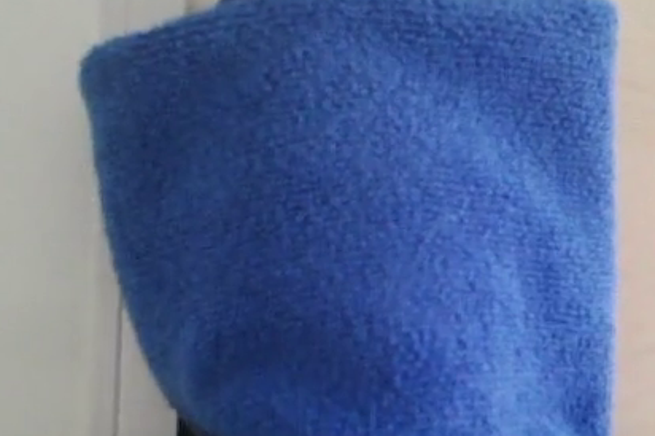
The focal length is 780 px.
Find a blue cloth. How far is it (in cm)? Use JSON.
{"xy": [360, 221], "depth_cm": 10.6}
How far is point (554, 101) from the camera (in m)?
0.12
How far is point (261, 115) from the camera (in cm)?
11.0
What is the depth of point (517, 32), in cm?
11.9
